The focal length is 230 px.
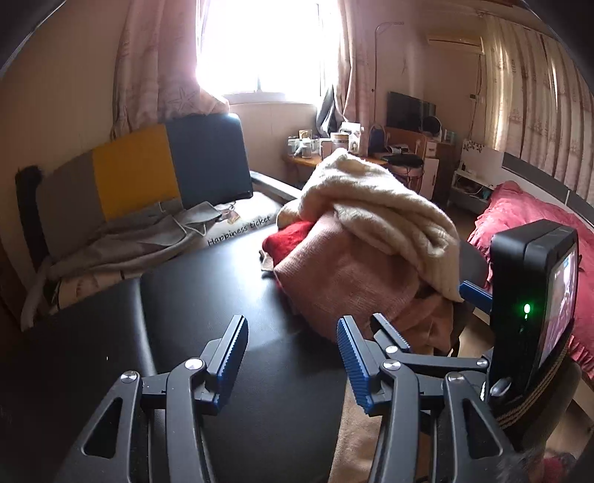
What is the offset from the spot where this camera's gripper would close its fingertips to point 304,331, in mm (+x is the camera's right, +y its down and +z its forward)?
(24, 91, 256)

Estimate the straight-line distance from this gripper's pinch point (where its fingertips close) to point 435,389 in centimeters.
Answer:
8.8

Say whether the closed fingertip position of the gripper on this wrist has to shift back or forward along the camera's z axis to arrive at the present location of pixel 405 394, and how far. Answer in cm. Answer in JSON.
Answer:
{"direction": "back", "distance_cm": 7.2}

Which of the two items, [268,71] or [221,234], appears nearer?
[221,234]

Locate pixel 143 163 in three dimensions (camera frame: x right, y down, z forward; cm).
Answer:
(-67.0, -43.1, 81.4)

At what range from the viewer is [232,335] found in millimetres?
99

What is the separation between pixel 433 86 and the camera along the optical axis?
1707 mm

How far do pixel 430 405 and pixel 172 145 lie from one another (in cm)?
116.7

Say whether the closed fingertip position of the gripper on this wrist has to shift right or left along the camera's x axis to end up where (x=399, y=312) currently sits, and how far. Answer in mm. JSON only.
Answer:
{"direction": "right", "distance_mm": 150}

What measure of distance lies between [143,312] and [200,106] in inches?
38.36

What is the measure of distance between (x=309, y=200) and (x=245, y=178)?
81.7cm

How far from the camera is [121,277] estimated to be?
0.671 metres

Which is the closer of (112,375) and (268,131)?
(112,375)

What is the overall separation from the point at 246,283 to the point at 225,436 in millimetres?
327

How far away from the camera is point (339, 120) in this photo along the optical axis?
4.793 feet

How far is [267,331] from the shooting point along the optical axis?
1.280ft

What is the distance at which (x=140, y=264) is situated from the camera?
705mm

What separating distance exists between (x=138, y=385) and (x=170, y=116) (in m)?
1.181

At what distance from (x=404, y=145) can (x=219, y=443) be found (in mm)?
2242

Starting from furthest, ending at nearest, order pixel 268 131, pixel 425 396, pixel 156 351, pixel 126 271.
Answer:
pixel 268 131
pixel 126 271
pixel 156 351
pixel 425 396

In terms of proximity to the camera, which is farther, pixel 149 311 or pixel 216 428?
pixel 149 311

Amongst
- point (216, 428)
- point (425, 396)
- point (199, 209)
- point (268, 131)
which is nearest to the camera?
point (425, 396)

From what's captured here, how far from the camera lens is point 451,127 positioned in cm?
184.8

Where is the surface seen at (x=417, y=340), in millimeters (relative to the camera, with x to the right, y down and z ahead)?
(190, 122, 293)

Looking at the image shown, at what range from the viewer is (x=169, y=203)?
913mm

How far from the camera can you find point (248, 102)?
1214 mm

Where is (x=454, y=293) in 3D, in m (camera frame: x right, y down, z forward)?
(0.254, 0.054, 0.289)
